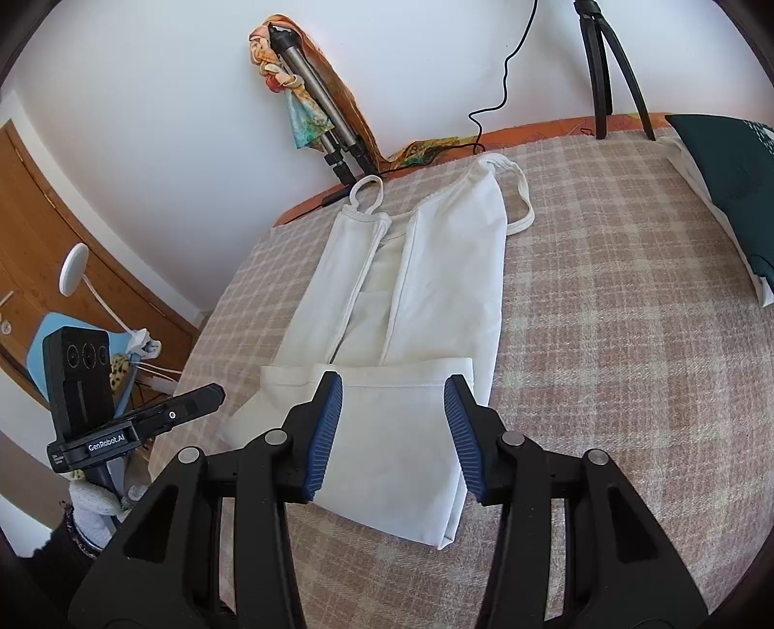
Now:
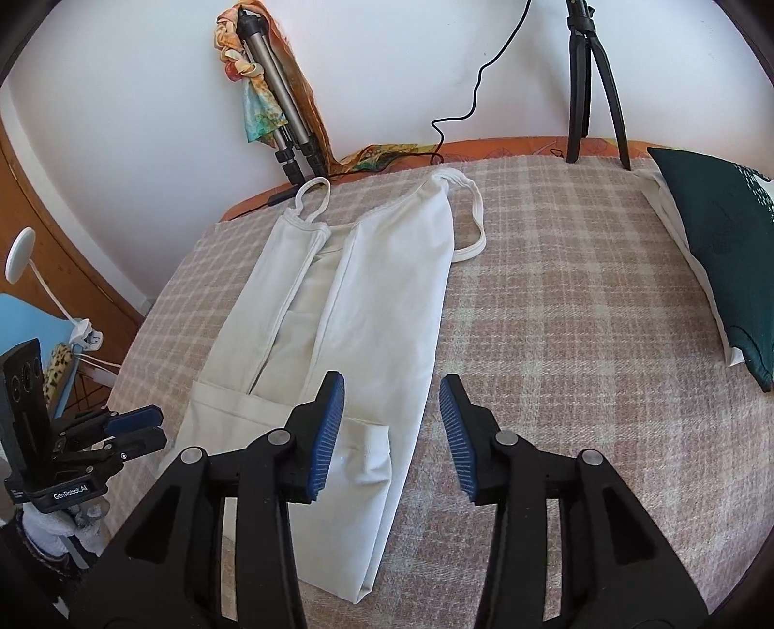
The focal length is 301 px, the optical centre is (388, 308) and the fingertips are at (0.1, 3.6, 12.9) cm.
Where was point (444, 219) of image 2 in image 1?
[495, 199]
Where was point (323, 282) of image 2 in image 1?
[391, 264]
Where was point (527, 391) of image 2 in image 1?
[586, 337]
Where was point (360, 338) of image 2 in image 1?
[433, 306]
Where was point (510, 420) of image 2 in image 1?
[573, 364]
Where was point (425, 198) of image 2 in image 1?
[475, 181]
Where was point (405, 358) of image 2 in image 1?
[475, 318]
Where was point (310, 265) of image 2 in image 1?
[376, 251]
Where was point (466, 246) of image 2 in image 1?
[517, 220]
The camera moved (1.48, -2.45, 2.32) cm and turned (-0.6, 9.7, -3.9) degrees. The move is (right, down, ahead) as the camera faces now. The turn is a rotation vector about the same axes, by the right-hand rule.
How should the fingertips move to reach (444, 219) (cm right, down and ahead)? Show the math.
Same point in image 1: (495, 199)
Lens distortion: too large to triangulate
Depth ~ 24.1 cm
Right of the camera ~ 4.6 cm
Down from the camera ~ -7.4 cm
Offset = (right, down, depth) - fingertips = (4.6, -7.4, 24.1) - (0.1, 3.6, 12.9) = (4.5, -11.0, 11.2) cm
Is that point where the fingertips would close? no
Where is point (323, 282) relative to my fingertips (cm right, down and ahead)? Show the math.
Same point in image 1: (391, 264)
Lens distortion: small
Without the rotation = (391, 264) rotated by (0.6, -9.7, 3.9) degrees = (343, 259)
Shift in y = 259 - 282 = -23 px
Pixels from centre = 259 - 308 = -49 px
Depth = (focal length * move down - pixels from centre * move ahead) / shift = (301 * (-2.45) - (-49) * 2.32) / (-23) = (-737.45 - (-113.68)) / (-23) = -623.77 / (-23) = 27.1 cm
Right of the camera ~ -6.0 cm
Down from the camera ~ -2.3 cm
Offset = (right, down, depth) - fingertips = (-6.0, -2.3, 27.1) - (0.1, 3.6, 12.9) = (-6.1, -5.9, 14.2) cm
Is that point where the fingertips would close? no
